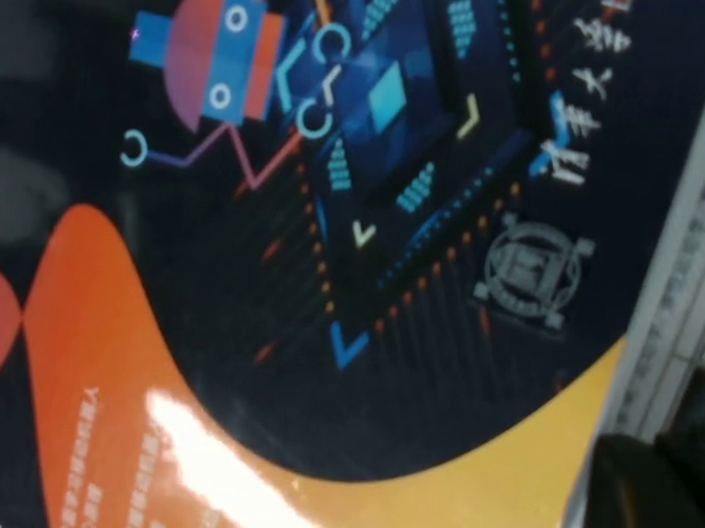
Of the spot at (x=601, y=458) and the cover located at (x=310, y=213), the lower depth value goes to the spot at (x=601, y=458).
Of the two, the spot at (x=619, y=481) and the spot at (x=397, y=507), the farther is the spot at (x=397, y=507).
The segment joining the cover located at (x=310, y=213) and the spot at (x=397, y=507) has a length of 5.9 centimetres.
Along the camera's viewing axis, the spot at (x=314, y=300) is 15.7 centimetres out.
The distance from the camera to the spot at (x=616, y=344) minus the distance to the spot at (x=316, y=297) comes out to -2.6 centimetres.
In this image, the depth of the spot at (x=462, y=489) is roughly 14.3 centimetres.
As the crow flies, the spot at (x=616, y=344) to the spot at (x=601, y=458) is 2.6 centimetres.
